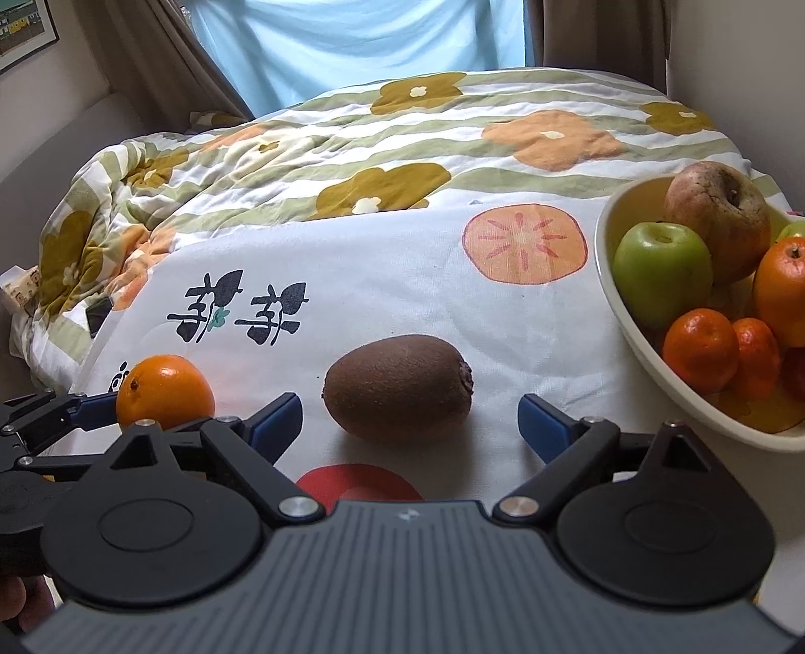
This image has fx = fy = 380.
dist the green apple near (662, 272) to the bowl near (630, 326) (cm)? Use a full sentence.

Measured point to point, the green apple near (662, 272) and the bowl near (630, 326) are 3.0 centimeters apart.

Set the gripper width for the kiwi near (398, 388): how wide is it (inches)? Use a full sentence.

The span of the kiwi near (398, 388) from edge to edge is 1.8 inches.

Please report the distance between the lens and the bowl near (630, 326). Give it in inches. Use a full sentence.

The bowl near (630, 326) sits 5.5 inches from the camera.

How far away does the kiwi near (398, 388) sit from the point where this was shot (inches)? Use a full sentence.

From the viewpoint of this photo, the kiwi near (398, 388) is 5.9 inches away.

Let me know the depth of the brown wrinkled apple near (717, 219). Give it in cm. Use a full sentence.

The distance from the camera to the brown wrinkled apple near (717, 219) is 13.7 centimeters.

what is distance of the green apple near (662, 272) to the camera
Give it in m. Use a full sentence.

In camera coordinates, the green apple near (662, 272) has a depth of 0.138 meters.

